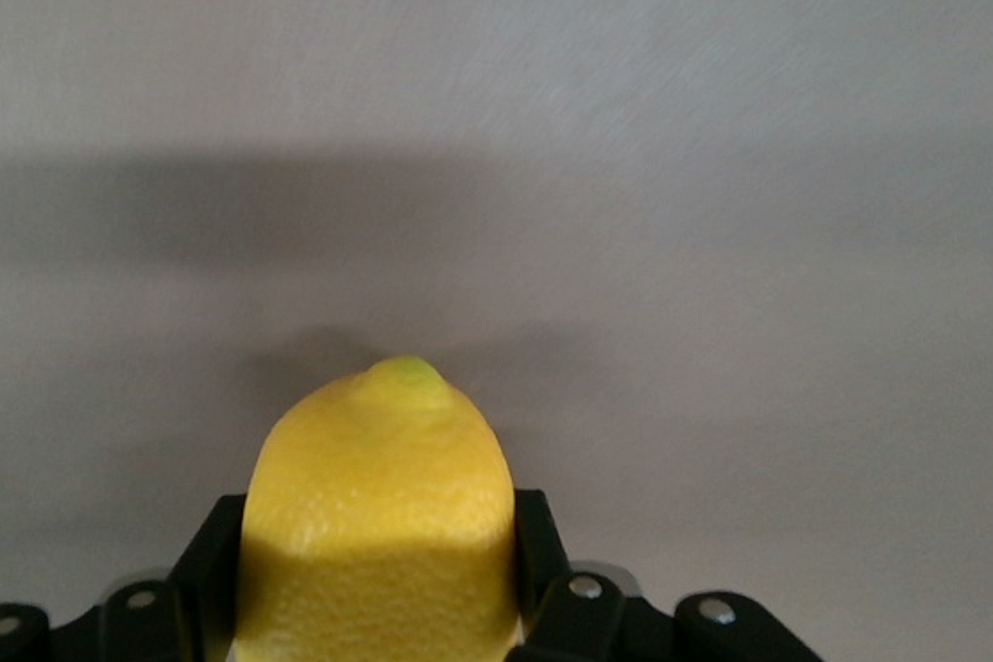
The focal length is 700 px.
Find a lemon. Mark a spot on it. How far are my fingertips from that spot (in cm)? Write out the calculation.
Where the fingertips would meet: at (381, 523), depth ≈ 16.4 cm
Lemon: at (376, 550), depth ≈ 12.1 cm
Forward = object depth - fingertip depth = 12.1 - 16.4 = -4.3 cm
Right of the fingertips ≈ 0.2 cm
Down from the fingertips ≈ -1.1 cm
Distance = sqrt(forward^2 + right^2 + down^2) = sqrt((-4.3)^2 + 0.2^2 + (-1.1)^2) = 4.4 cm
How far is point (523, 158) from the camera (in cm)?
17.9
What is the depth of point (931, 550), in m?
0.20
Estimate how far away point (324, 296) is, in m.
0.19
